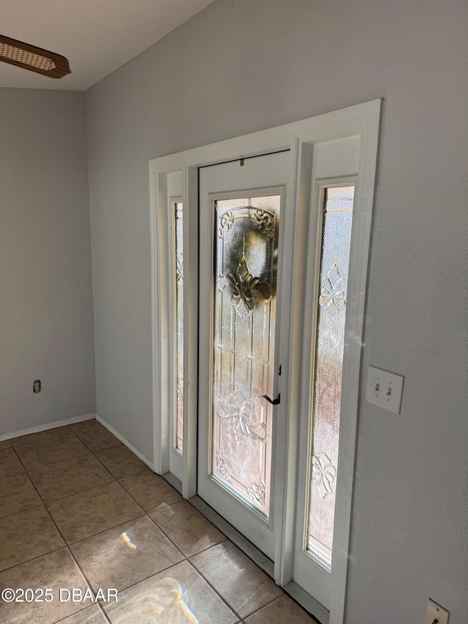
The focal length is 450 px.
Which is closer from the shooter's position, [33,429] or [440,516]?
[440,516]

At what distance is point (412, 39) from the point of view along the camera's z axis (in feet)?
4.42

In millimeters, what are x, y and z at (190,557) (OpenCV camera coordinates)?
(-219, 1235, 2273)

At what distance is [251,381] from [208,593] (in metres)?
0.98

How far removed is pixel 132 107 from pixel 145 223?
74cm

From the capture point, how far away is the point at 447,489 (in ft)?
4.57

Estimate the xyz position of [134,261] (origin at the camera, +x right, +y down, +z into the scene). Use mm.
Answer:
(-674, -343, 3076)

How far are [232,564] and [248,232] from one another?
1622 millimetres

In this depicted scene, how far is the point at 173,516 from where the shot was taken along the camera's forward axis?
2596mm

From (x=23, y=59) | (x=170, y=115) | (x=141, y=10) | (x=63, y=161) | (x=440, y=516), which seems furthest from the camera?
(x=63, y=161)

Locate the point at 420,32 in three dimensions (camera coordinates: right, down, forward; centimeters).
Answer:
(55, -82, 132)

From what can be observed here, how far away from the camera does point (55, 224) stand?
351cm

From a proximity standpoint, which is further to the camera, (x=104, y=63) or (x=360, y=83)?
(x=104, y=63)

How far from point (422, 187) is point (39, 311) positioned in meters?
3.04

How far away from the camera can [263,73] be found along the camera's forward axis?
6.13ft

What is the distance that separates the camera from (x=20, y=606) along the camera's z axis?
198cm

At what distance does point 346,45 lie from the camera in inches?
60.2

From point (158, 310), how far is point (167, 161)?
90cm

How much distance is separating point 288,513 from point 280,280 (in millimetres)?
1050

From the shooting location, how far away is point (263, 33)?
6.05ft

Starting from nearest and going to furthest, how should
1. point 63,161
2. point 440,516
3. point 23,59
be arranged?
point 440,516 < point 23,59 < point 63,161

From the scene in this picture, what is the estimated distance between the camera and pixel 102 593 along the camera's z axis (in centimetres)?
205

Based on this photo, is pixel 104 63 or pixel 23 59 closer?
pixel 23 59
